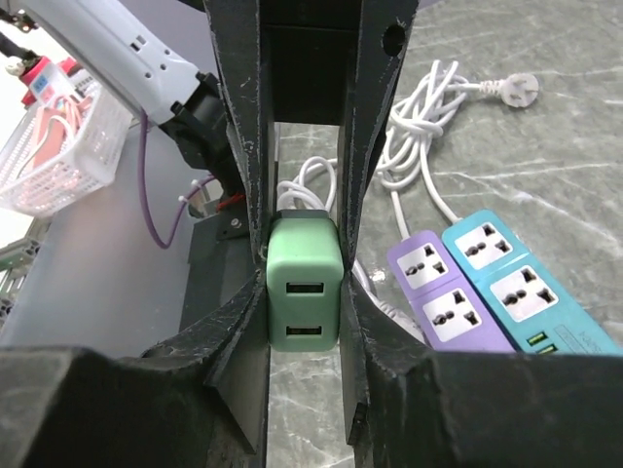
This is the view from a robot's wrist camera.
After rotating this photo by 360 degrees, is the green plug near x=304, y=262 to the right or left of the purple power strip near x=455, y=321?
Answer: left
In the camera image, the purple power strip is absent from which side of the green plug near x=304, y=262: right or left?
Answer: left
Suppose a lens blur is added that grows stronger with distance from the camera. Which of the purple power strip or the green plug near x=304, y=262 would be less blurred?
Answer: the green plug
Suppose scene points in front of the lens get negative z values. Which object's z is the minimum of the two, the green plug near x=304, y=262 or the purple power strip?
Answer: the purple power strip
